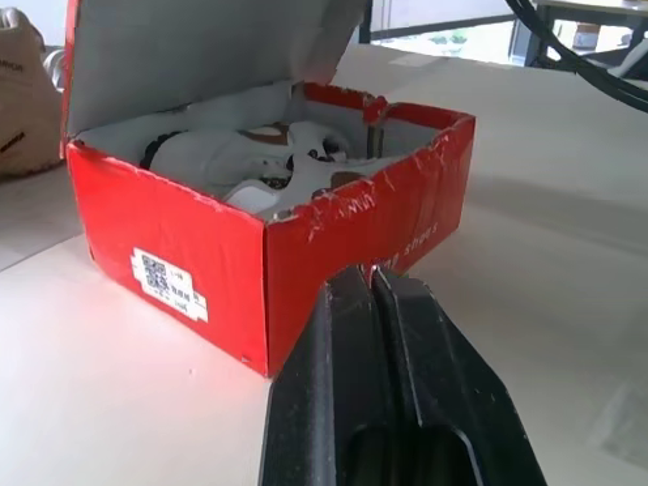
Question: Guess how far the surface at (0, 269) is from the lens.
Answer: 30.8cm

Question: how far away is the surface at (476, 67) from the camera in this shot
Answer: 80.3cm

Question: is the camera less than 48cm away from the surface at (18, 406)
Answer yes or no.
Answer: Yes

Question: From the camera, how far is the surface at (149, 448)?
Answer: 20.2cm

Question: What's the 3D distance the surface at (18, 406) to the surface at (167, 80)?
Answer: 19.0cm

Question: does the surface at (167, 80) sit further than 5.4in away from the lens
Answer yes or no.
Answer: Yes

